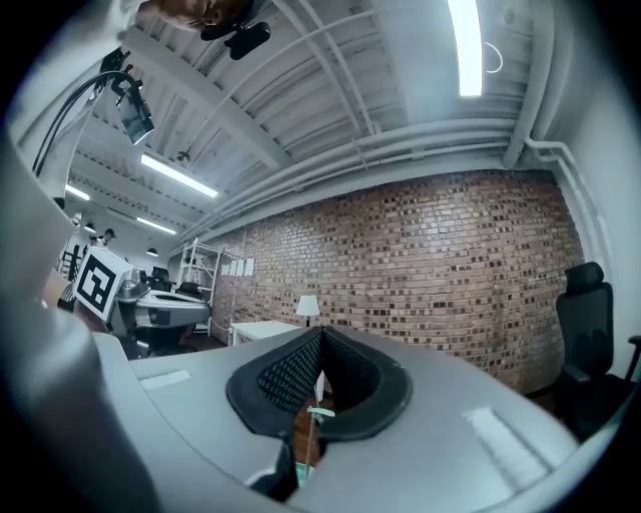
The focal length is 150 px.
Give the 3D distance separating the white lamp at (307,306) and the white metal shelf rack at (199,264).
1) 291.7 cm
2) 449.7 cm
1
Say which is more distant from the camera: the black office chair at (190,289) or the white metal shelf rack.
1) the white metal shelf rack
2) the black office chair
1
